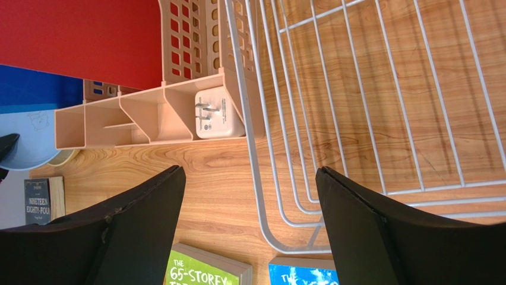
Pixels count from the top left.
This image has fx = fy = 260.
Is the miss distance between the gripper's straight path and the white plug adapter at most 5 centimeters? Reply YES or NO. NO
Which way in the image, up or down, should the robot move the dish rack @ column 380, row 77 to put it at the white plug adapter? down
Which side of the dish rack @ column 380, row 77 is the white plug adapter on in the image, left or right? left
